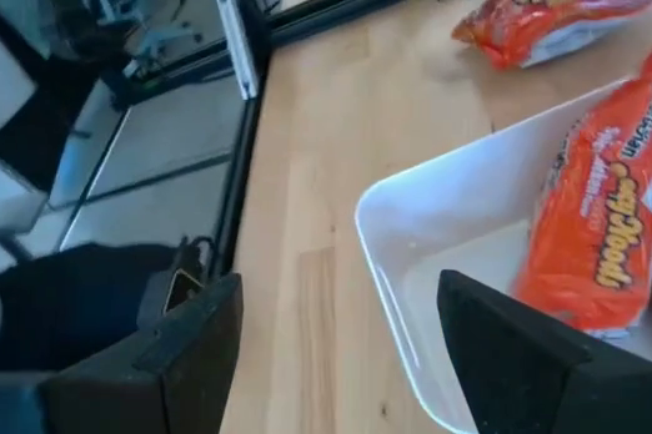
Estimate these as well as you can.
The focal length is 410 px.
**Question:** Compute the lateral displacement of the orange-red packet located at 602,225 from the center of the fingertips. (Unit: centimetres) Write numbers in words.
**Answer:** Right: eleven centimetres

**Question:** The orange-red packet located at 602,225 — how far ahead of the fingertips along the approach axis (centimetres)? Write numbers in words.
**Answer:** Six centimetres

